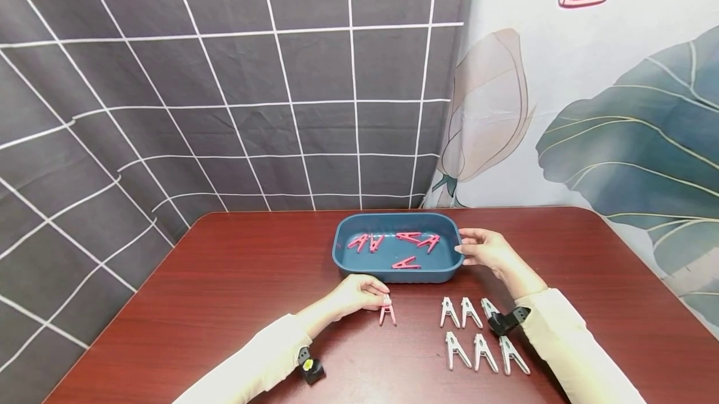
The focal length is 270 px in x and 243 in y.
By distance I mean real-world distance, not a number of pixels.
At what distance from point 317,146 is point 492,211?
45.6 cm

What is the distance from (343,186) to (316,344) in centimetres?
37.6

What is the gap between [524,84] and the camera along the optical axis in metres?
0.480

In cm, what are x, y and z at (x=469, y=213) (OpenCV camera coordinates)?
(27.1, 3.3, 66.6)

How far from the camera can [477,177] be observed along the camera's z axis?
615mm

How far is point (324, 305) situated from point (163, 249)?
446 millimetres

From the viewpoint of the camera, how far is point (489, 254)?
0.425 meters

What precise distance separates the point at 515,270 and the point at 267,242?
0.496m

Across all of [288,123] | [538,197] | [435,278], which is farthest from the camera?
[538,197]

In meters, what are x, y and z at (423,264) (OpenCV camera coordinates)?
(0.128, 0.139, 0.535)

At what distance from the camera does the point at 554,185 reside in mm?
634

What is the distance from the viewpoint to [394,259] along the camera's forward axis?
0.558 meters

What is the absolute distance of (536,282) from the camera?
37.8 cm

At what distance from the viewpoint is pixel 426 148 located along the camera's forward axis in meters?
0.573

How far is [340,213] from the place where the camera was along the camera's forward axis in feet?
2.354

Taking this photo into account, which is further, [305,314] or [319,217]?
[319,217]

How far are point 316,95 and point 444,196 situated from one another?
39.8 cm

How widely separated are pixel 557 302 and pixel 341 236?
400 mm

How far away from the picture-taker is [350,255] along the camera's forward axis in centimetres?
57.5

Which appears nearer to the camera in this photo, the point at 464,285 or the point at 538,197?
the point at 464,285

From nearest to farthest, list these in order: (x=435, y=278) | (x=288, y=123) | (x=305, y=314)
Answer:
(x=305, y=314)
(x=435, y=278)
(x=288, y=123)

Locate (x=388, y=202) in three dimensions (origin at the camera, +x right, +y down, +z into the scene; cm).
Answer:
(7.4, 0.2, 69.1)
